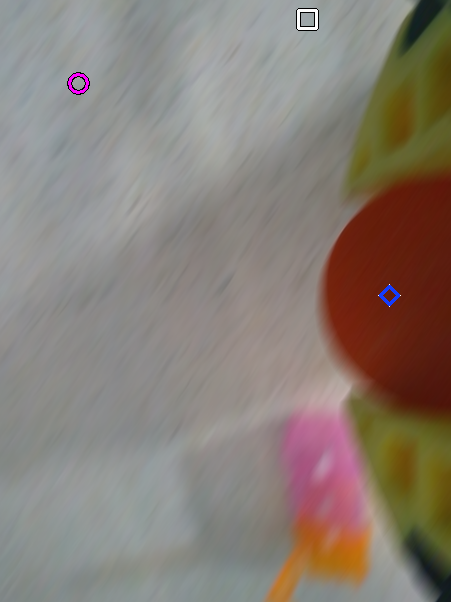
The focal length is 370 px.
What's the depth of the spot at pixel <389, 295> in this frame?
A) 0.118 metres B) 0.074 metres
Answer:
B)
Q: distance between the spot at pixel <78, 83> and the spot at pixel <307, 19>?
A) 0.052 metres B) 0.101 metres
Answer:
B)
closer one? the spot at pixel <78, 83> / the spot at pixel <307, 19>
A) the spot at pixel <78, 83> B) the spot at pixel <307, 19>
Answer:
B)
